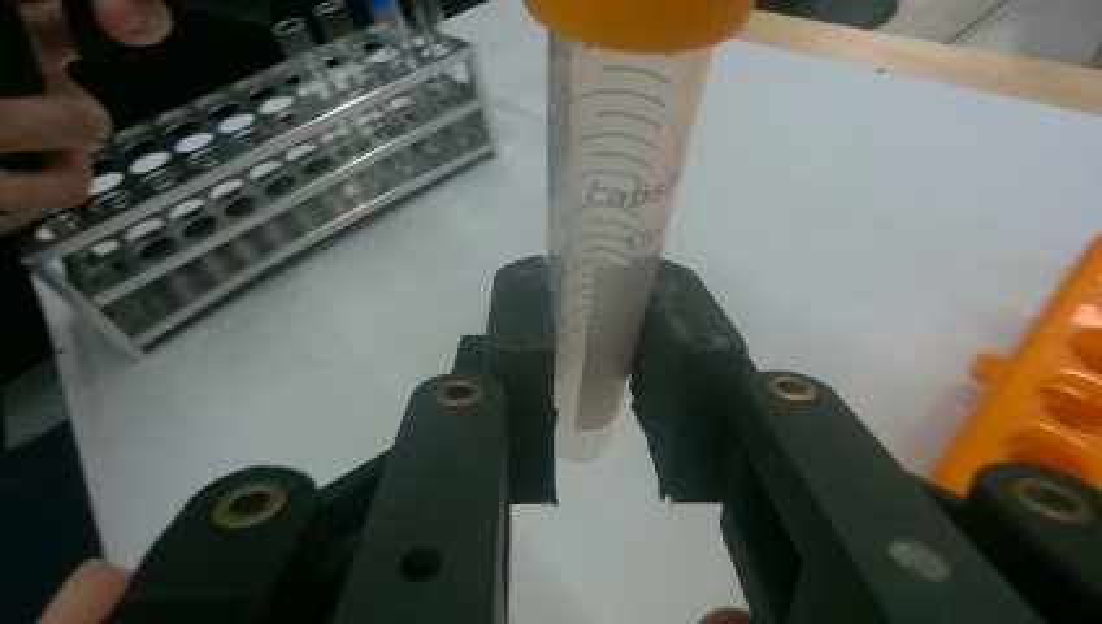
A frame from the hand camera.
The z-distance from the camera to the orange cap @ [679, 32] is 5.4 cm.
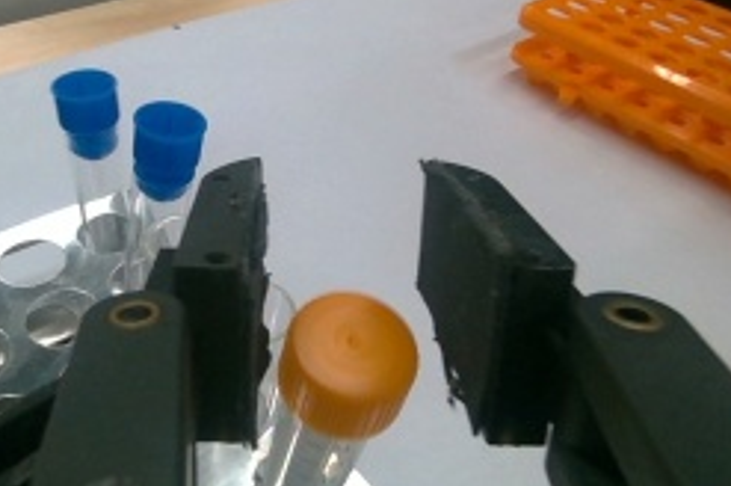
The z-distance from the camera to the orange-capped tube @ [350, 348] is 8.4 cm.
